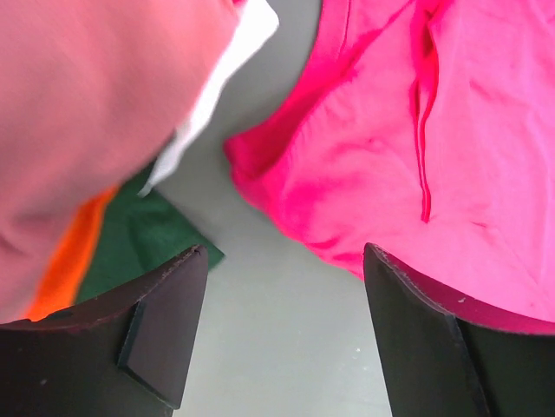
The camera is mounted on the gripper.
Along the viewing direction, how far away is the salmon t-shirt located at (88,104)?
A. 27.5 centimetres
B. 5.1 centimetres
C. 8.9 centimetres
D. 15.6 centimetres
C. 8.9 centimetres

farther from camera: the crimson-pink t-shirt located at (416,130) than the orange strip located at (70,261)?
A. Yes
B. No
A. Yes

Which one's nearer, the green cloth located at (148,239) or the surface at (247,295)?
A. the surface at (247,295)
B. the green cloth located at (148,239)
B. the green cloth located at (148,239)

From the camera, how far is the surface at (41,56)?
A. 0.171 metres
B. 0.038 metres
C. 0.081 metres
C. 0.081 metres

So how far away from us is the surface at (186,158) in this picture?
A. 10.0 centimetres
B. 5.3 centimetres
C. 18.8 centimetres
C. 18.8 centimetres

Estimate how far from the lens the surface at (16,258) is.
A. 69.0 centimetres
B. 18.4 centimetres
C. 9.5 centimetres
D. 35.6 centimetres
C. 9.5 centimetres

